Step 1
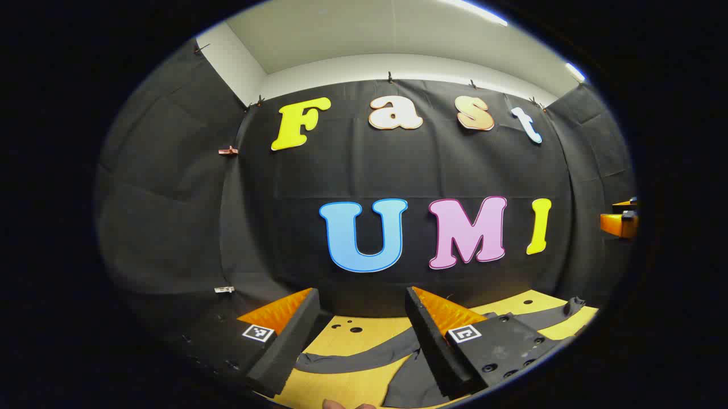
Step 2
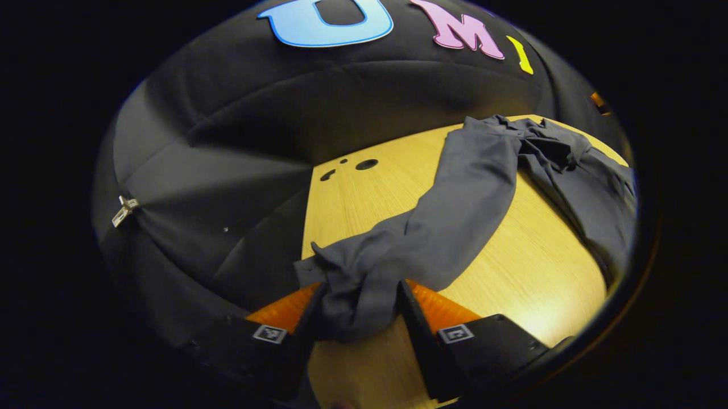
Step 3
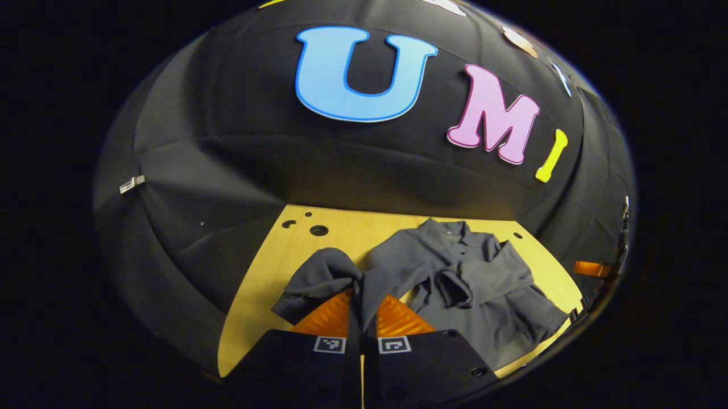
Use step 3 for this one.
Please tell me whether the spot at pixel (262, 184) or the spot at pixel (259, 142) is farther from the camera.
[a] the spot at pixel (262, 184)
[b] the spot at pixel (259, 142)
[a] the spot at pixel (262, 184)
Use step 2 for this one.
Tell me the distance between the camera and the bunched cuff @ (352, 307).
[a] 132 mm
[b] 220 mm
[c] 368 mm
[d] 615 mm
[a] 132 mm
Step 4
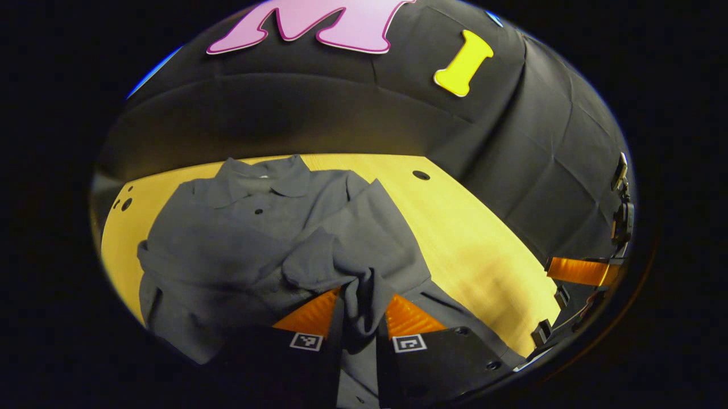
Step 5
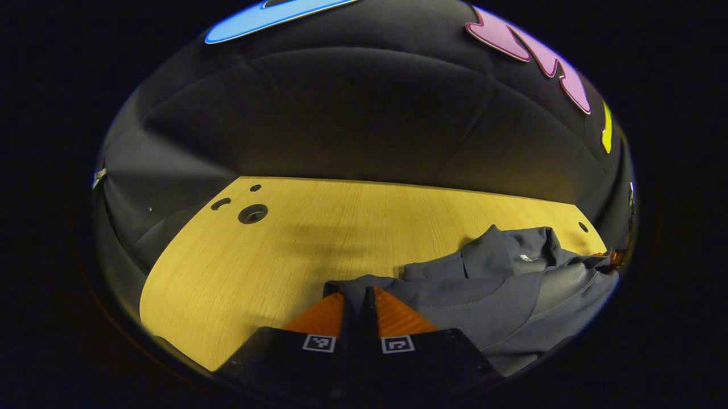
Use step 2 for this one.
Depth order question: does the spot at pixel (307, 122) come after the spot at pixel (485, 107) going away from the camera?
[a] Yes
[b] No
[b] No
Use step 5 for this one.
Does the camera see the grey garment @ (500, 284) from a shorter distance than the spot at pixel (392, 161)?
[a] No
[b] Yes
[b] Yes
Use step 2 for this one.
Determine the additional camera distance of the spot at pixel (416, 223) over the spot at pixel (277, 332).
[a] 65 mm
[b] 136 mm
[b] 136 mm
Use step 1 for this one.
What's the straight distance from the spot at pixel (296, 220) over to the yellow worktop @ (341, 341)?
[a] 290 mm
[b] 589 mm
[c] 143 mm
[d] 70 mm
[b] 589 mm
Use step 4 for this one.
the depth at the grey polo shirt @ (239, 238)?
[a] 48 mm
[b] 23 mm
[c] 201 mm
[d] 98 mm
[c] 201 mm
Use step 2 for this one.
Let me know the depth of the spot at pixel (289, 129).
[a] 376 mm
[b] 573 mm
[a] 376 mm
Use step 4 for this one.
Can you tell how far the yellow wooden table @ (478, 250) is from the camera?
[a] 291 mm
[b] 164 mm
[a] 291 mm
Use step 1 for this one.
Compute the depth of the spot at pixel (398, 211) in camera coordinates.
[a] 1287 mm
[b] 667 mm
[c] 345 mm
[b] 667 mm
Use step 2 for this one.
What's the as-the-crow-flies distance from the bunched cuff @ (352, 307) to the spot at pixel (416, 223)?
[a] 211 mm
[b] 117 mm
[b] 117 mm
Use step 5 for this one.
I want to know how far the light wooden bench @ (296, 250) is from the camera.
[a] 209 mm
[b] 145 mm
[a] 209 mm
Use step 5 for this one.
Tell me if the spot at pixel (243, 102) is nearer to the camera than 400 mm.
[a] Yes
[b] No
[a] Yes
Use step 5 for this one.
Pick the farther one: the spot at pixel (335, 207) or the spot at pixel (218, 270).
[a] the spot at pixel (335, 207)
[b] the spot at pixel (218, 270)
[a] the spot at pixel (335, 207)
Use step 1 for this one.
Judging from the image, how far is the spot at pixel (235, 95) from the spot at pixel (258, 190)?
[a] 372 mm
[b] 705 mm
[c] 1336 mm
[b] 705 mm
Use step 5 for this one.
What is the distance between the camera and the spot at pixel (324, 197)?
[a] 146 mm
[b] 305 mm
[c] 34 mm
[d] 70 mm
[b] 305 mm
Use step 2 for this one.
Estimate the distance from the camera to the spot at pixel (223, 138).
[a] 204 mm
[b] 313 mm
[b] 313 mm
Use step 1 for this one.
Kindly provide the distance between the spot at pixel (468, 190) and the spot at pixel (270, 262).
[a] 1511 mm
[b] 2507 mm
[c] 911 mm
[c] 911 mm
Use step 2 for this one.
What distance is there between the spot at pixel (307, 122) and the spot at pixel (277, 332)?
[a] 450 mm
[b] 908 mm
[a] 450 mm
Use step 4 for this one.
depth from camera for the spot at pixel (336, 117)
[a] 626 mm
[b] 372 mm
[b] 372 mm
